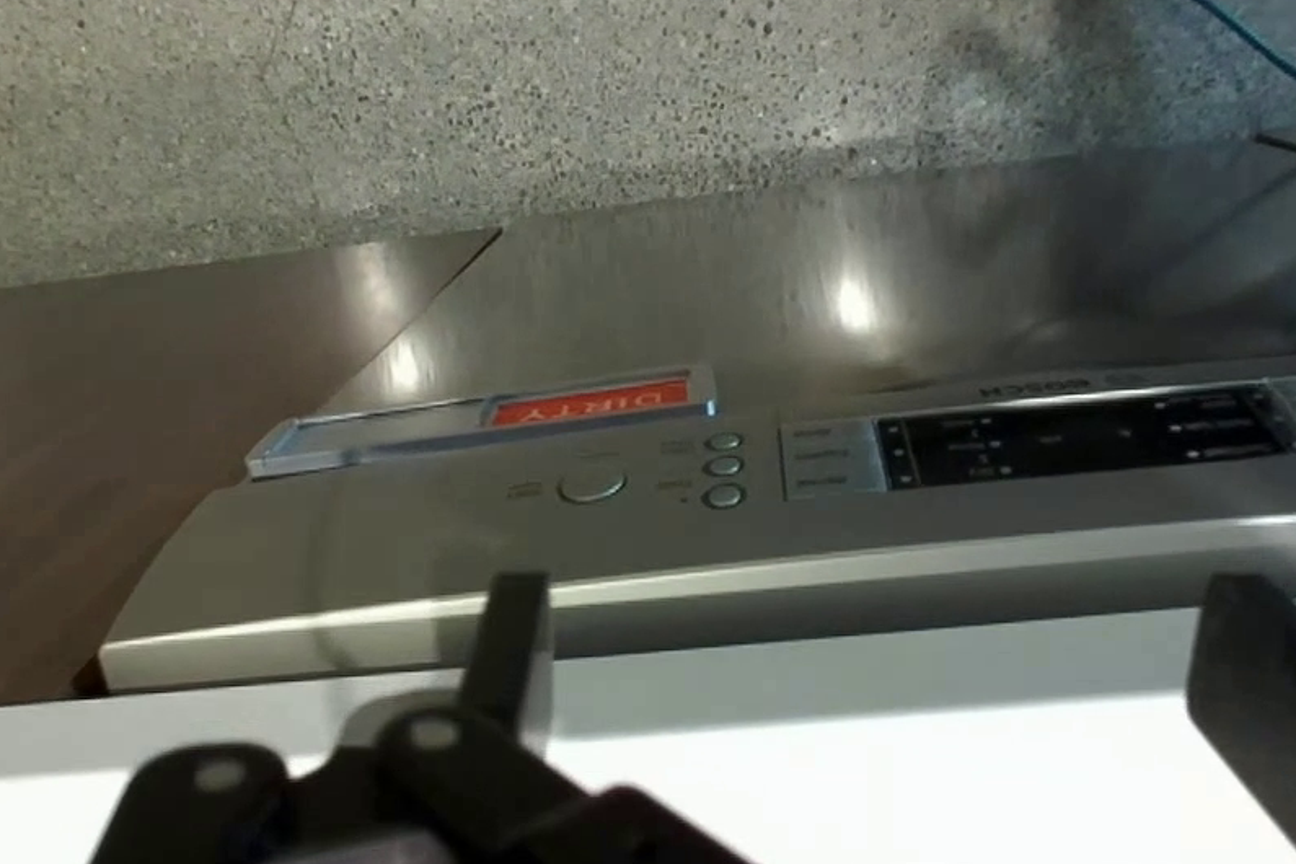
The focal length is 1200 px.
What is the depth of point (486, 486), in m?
0.39
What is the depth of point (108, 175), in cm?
112.5
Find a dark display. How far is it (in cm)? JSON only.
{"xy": [1200, 426], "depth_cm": 35.3}
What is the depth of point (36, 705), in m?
0.34
